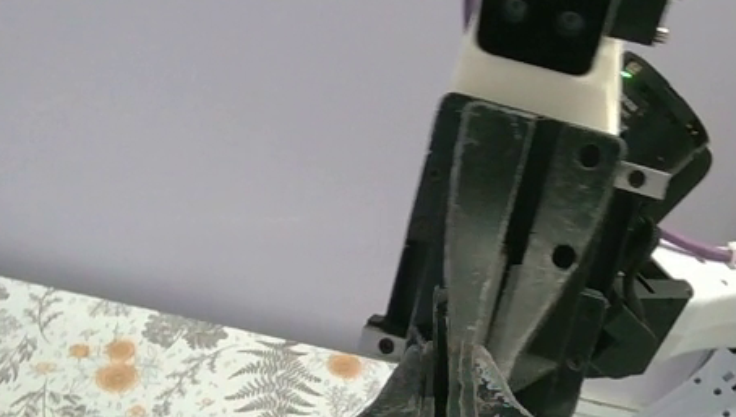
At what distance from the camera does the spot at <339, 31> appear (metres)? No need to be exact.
0.68 m
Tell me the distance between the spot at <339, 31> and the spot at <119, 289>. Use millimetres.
411 mm
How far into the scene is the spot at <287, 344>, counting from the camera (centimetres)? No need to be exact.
82 cm
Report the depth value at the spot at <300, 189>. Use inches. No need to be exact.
30 in
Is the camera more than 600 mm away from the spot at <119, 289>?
yes
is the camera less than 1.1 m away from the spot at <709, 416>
yes
